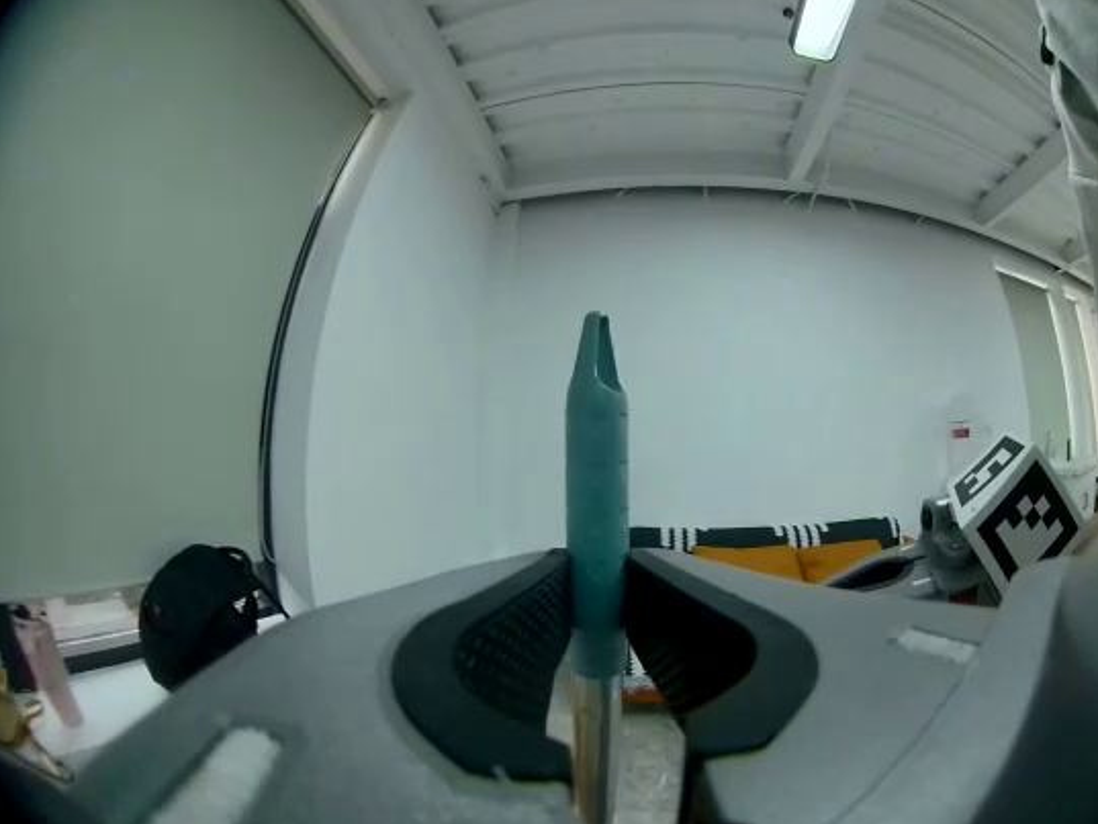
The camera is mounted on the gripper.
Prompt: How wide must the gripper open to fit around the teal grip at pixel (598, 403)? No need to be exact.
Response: 2 cm.

